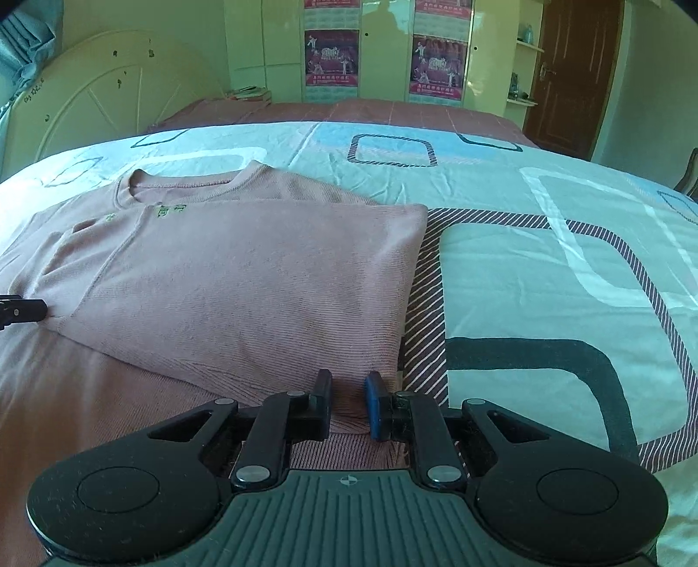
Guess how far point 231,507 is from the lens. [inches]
1.8
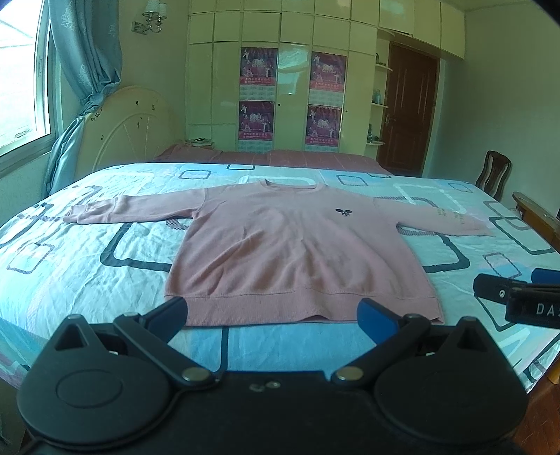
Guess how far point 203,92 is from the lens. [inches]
98.7
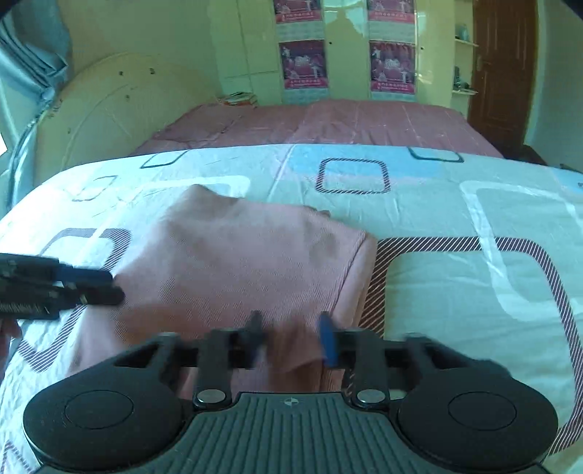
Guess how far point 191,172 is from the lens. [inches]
18.6
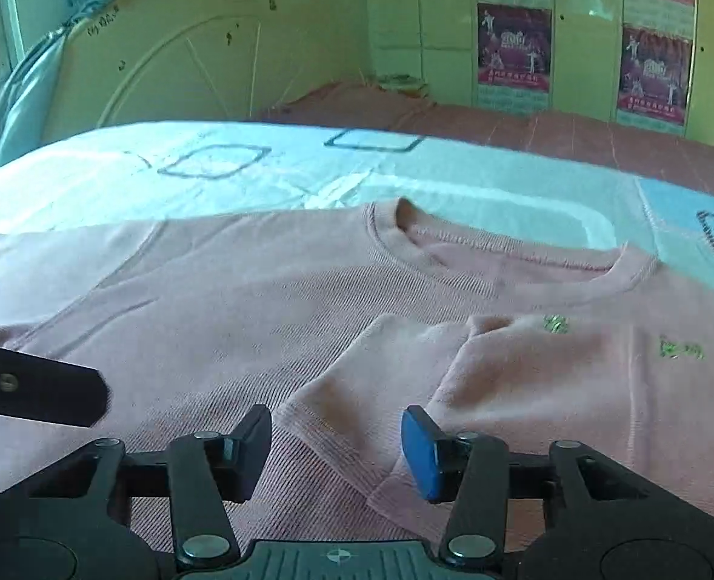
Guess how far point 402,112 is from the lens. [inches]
68.3
